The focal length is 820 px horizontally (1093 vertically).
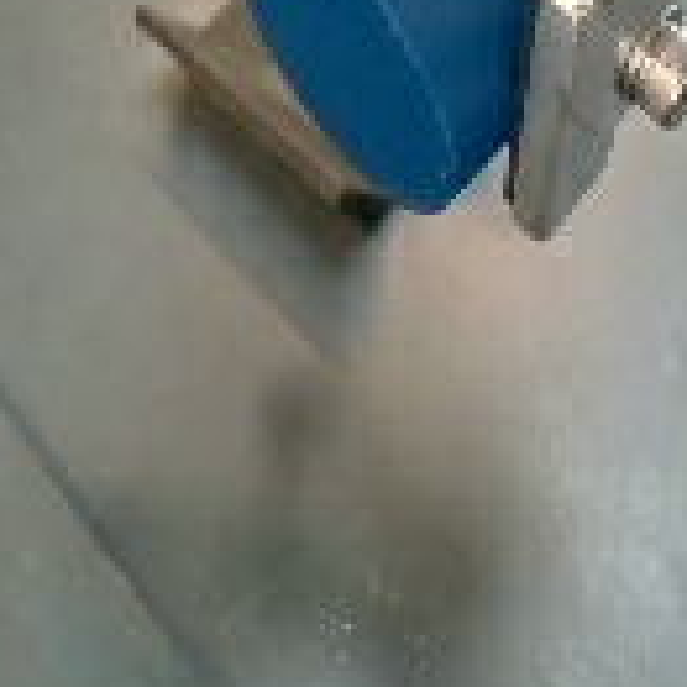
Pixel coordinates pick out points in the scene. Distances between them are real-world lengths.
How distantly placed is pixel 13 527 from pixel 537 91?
223 mm

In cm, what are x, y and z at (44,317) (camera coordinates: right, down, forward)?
(-12.0, -0.9, 33.6)

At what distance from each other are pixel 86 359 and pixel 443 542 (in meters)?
0.15

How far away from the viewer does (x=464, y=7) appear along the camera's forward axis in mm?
111

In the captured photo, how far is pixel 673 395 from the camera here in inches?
11.68

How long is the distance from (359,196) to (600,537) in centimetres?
12.8

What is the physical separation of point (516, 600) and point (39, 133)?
257 mm

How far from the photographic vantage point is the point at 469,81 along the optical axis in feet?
0.37

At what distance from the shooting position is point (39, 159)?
36.8cm

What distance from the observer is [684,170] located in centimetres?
33.4

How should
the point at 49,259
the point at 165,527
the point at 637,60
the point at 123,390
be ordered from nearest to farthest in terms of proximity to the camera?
the point at 637,60 < the point at 165,527 < the point at 123,390 < the point at 49,259

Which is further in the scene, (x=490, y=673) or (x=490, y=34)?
(x=490, y=673)

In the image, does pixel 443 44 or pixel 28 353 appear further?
pixel 28 353

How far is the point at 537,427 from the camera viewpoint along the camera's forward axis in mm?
298

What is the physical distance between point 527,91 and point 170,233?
254 mm

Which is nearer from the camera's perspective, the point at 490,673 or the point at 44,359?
the point at 490,673

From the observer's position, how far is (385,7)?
0.11m

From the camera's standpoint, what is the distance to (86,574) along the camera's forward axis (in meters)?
0.27

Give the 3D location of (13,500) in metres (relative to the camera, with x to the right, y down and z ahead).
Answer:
(-0.109, 0.038, 0.283)

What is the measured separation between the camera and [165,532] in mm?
297

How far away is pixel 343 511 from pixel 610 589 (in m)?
0.09

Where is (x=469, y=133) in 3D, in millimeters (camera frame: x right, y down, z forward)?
(19, -23, 118)

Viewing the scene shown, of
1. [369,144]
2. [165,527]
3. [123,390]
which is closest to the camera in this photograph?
[369,144]
